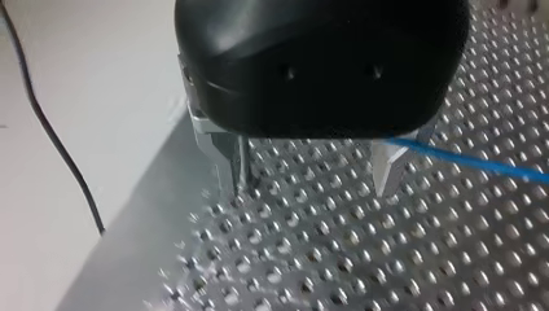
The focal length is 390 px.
### Looking at this photo, is pixel <75, 44> or pixel <101, 248> farther from where the picture was taken? Tell me briefly.
Pixel <75, 44>, by depth.

### I need to know if pixel <212, 296> is closer than 100 mm to the camera. Reply YES or NO.
NO

### Camera distance of pixel <350, 261>? Tell me briefly.
About 247 mm.

